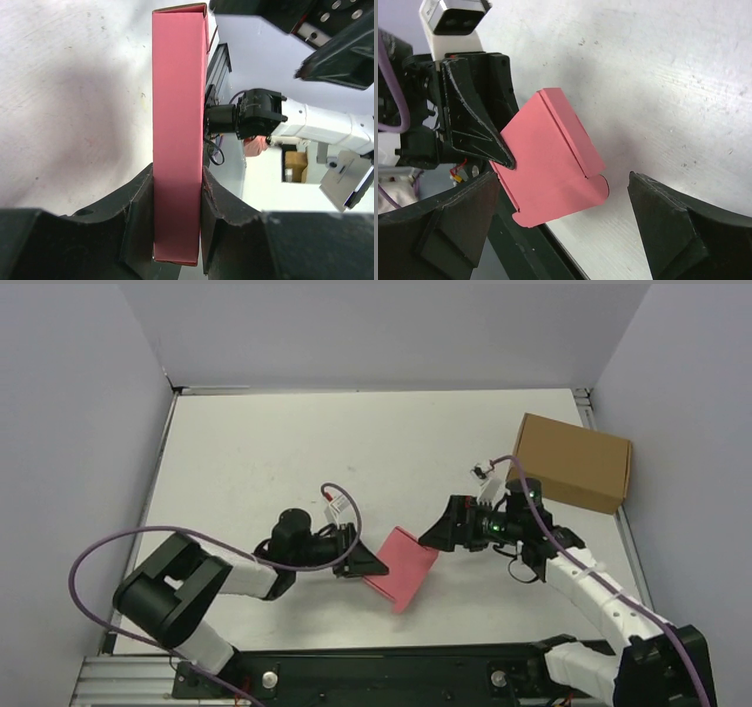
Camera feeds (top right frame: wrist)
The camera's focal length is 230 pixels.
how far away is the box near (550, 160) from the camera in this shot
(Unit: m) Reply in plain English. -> In camera coordinates, the box near (550, 160) has a depth of 0.196 metres.
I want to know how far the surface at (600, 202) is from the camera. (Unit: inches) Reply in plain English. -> From the lens, the surface at (600, 202) is about 6.8 inches away.
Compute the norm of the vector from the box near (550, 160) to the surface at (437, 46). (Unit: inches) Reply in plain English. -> The box near (550, 160) and the surface at (437, 46) sit about 6.3 inches from each other.
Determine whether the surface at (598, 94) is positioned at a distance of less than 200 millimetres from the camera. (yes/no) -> No.
